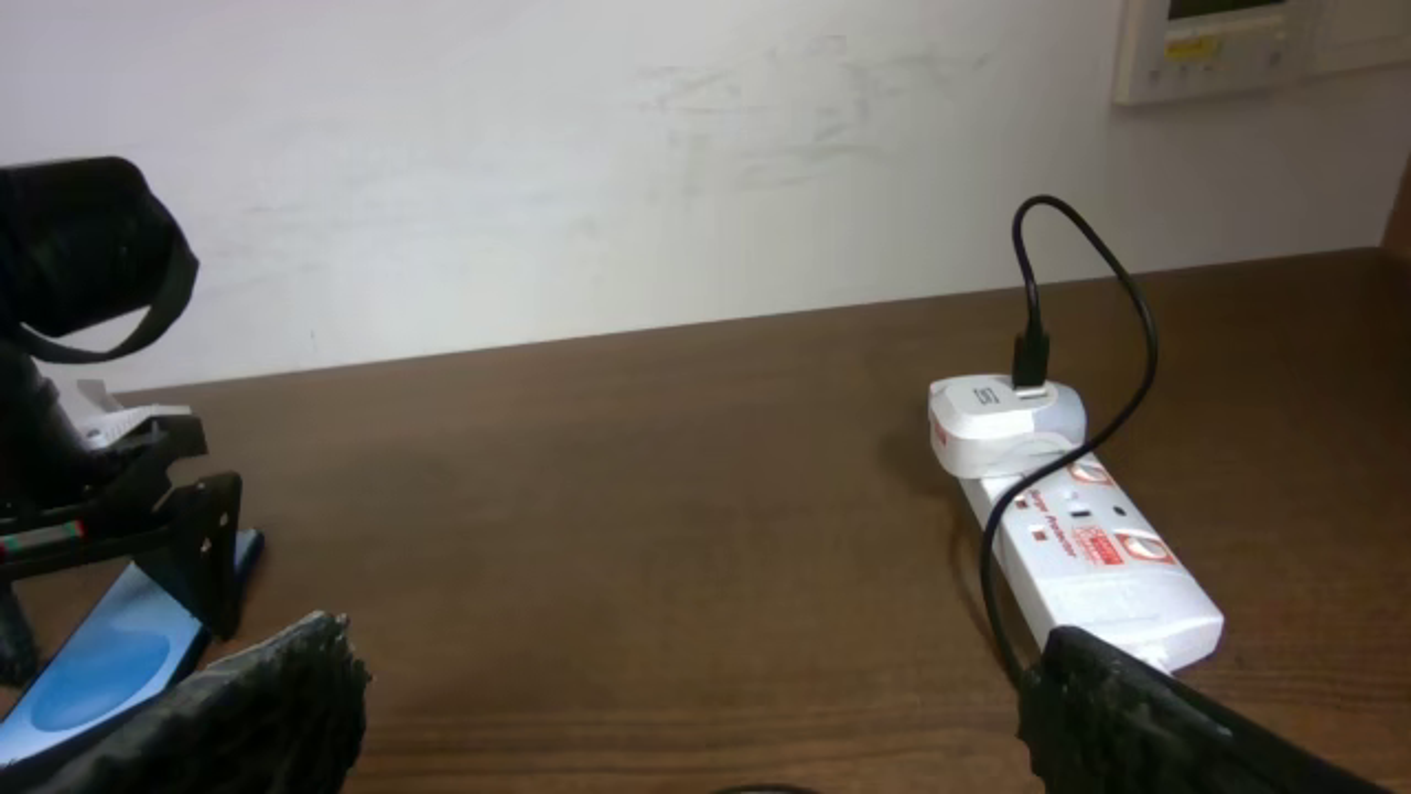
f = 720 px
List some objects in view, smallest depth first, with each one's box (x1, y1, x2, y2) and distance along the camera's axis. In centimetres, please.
white wall-mounted controller: [928, 375, 1224, 673], 30.0 cm
white power strip: [961, 454, 1224, 673], 30.0 cm
white wall-mounted controller: [1113, 0, 1318, 104], 50.6 cm

